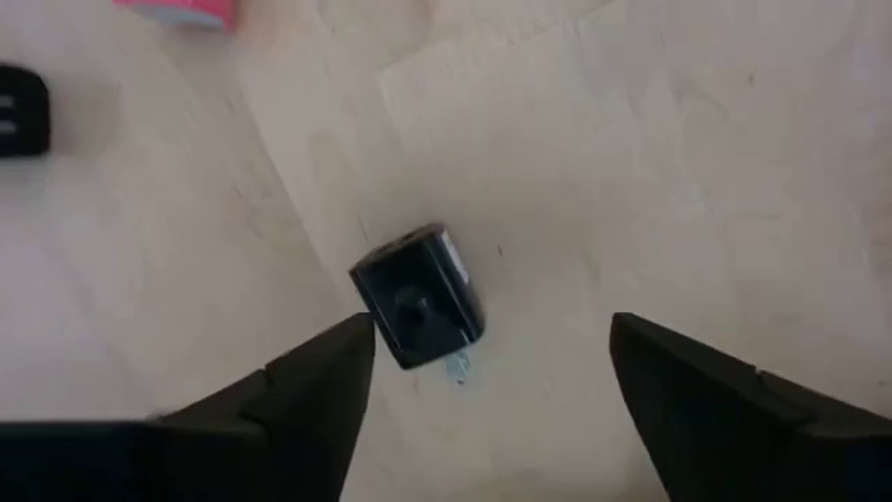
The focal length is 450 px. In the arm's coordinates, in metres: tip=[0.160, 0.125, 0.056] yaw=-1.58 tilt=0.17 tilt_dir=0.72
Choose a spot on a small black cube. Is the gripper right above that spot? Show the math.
Small black cube: at (418, 296)
Going straight down, the gripper lands at: (496, 263)
Error right in the image: about -0.024 m
Error up in the image: about -0.004 m
Image right, in the arm's axes = (cos(yaw), sin(yaw)) = (cos(-1.58), sin(-1.58)) = (-0.009, -1.000)
Image up, in the arm's axes = (-sin(yaw), cos(yaw)) = (1.000, -0.009)
Move = error right * image right + error up * image up = -0.024 * (-0.009, -1.000) + (-0.004) * (1.000, -0.009) = (-0.004, 0.024) m
Goal = tip + move = (0.160, 0.125) + (-0.004, 0.024) = (0.156, 0.149) m
Length of the move = sqrt((-0.004)^2 + 0.024^2) = 0.024 m
Lined up (within 0.02 m)? 0.024 >= 0.02, so no
